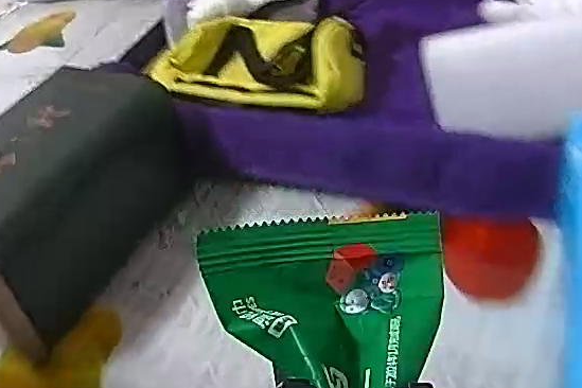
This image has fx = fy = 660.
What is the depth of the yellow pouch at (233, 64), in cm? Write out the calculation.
True span ≈ 11.6 cm
Edges: (148, 64), (364, 64)
Span in the image = 364 - 148 = 216 px
Depth = focal length * true span / span in the image = 660 * 11.6 / 216 = 35.4 cm
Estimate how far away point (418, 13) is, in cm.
41.1
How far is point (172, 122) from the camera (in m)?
0.276
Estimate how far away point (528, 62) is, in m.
0.268
